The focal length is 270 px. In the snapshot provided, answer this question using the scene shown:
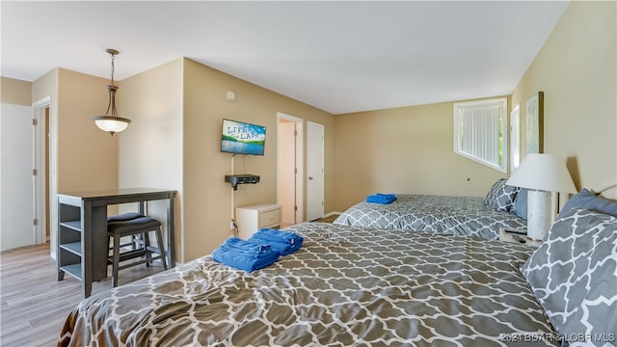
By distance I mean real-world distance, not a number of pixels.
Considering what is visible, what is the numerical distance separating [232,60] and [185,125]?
0.93m

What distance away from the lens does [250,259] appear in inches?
54.9

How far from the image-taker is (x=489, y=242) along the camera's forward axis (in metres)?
1.86

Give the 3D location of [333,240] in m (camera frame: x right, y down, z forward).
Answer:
(0.18, 0.48, 1.94)

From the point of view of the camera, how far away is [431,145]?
520 centimetres

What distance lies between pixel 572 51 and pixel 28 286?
511 centimetres

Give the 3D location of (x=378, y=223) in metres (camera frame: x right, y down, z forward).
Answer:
(0.77, 0.55, 2.96)

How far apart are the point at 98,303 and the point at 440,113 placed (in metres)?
5.47

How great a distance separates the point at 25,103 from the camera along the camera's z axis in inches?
152

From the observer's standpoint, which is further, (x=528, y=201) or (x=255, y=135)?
(x=255, y=135)

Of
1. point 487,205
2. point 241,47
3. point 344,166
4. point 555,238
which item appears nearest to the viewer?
point 555,238

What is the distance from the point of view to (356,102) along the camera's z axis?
16.8ft

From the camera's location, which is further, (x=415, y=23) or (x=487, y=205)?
(x=487, y=205)

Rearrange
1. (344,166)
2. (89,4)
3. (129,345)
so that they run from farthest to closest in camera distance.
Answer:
(344,166)
(89,4)
(129,345)

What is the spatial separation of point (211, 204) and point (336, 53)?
7.65 ft

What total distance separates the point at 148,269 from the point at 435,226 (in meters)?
3.22

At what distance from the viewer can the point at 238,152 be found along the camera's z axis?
3.67 meters

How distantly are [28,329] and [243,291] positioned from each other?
2076mm

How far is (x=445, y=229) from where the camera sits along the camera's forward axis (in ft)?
8.85

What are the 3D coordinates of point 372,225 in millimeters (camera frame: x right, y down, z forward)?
(713, 574, 2986)

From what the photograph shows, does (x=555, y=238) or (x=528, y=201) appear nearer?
(x=555, y=238)

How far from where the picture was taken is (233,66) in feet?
10.8

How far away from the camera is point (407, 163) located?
17.9 feet
